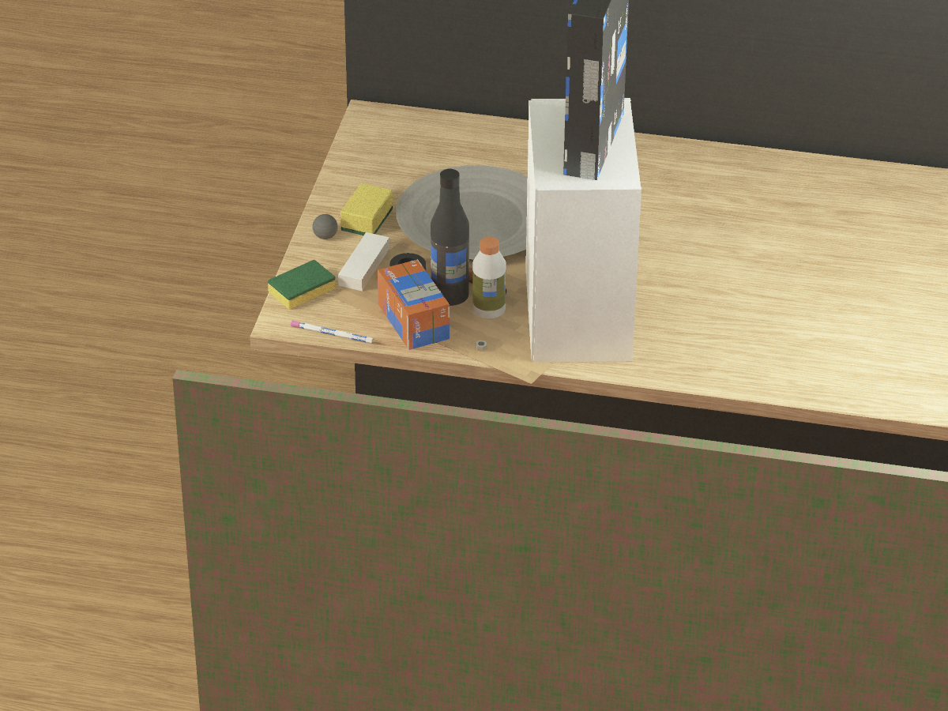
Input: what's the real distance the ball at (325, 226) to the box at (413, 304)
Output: About 0.29 m.
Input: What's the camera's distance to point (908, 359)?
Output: About 4.26 m.
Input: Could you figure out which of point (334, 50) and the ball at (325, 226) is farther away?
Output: Point (334, 50).
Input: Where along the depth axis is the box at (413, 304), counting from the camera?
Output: About 4.25 m.
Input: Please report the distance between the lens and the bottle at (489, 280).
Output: About 4.29 m.
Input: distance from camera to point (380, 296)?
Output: About 4.34 m.
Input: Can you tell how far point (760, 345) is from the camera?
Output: About 4.29 m.
